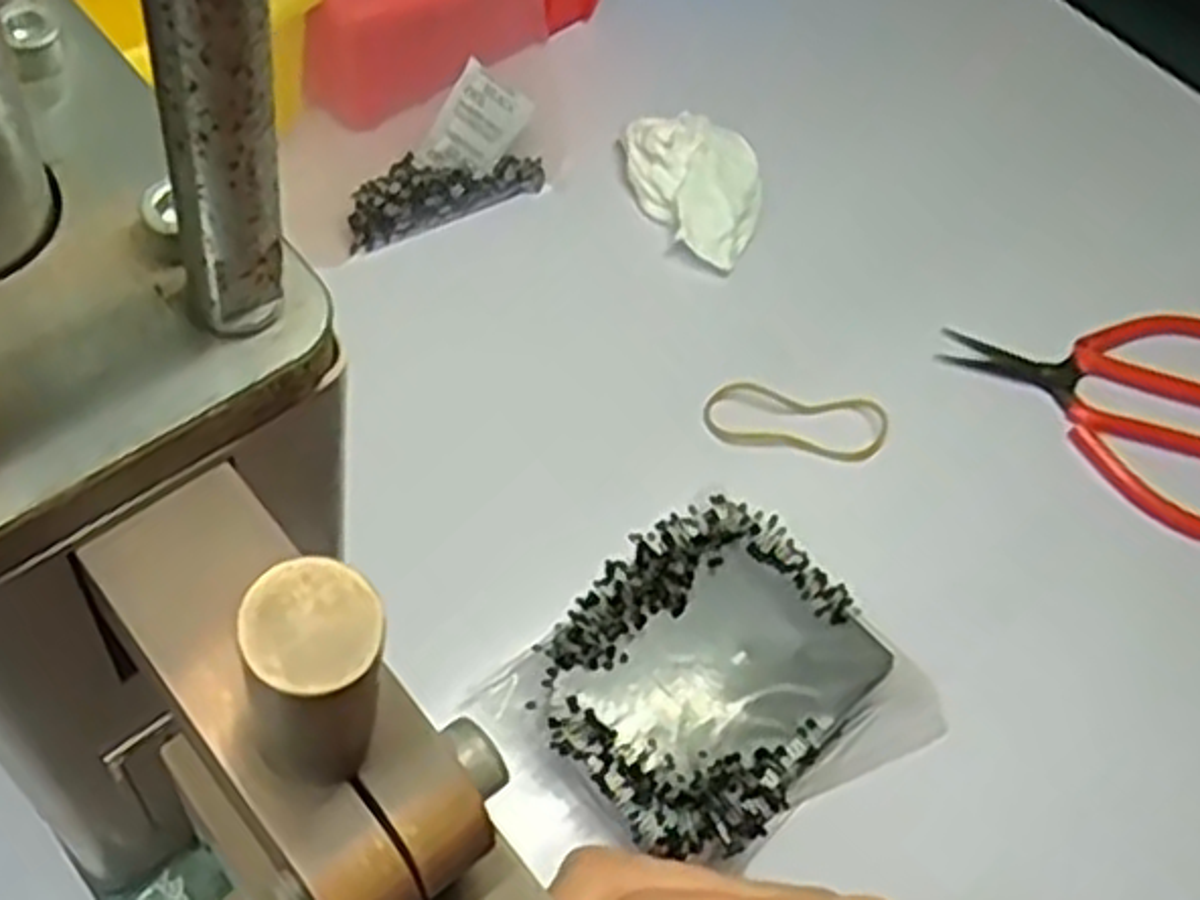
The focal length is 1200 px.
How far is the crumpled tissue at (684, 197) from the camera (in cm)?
41.2
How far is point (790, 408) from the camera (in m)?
0.37
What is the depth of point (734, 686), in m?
0.31
